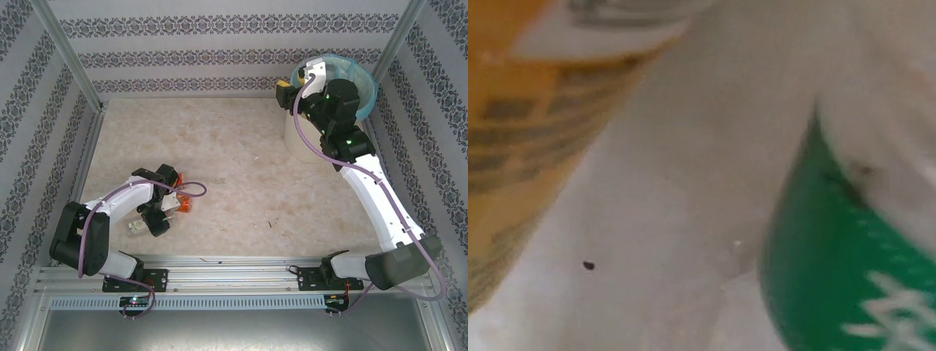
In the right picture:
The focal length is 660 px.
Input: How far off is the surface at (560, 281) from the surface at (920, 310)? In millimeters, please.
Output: 73
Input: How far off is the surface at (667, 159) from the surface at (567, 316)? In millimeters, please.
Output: 47
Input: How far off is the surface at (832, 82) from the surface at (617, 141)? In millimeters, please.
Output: 34
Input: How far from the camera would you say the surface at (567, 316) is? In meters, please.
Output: 0.130
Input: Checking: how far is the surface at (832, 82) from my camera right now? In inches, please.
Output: 3.3
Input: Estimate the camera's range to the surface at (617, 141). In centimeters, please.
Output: 10.0
